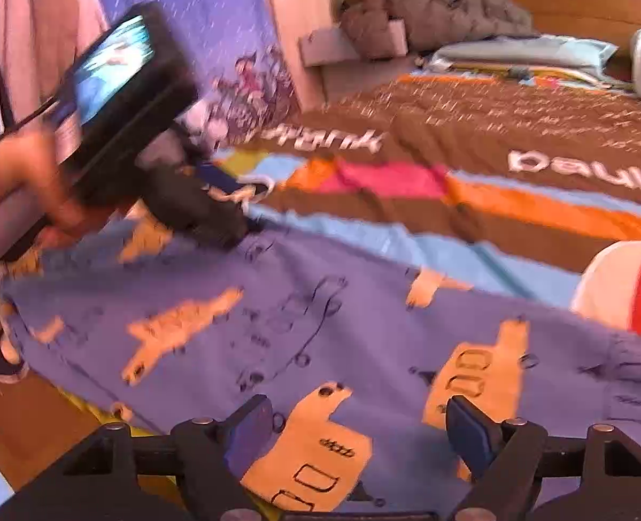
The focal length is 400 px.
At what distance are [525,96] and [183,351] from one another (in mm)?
907

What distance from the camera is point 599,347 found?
0.519 ft

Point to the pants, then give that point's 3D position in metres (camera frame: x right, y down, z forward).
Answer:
(365, 345), at (0.022, 0.042, 0.194)

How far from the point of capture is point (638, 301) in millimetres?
190

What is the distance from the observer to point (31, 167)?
16.4 cm

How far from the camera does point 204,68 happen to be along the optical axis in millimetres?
992

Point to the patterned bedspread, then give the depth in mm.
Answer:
(542, 206), 311 mm

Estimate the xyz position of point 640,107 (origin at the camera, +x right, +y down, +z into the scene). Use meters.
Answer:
(0.720, -0.388, 0.659)

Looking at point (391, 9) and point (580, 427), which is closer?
point (580, 427)

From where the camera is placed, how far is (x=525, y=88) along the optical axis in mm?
879

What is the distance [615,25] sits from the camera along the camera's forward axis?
1.039m

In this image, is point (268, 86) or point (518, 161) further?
point (268, 86)

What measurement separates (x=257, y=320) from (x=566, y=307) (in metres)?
0.181

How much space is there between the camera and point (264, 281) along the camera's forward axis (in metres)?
0.261

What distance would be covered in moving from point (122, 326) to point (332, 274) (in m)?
0.141

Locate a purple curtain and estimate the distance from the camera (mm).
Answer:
(184, 8), 903 mm

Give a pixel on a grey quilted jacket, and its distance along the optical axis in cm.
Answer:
(435,3), 114.3 cm

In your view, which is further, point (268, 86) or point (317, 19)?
point (317, 19)

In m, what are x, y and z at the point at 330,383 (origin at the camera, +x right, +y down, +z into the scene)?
(0.004, 0.056, 0.178)

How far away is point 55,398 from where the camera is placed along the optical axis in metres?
0.196

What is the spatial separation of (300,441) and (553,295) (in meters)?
0.170
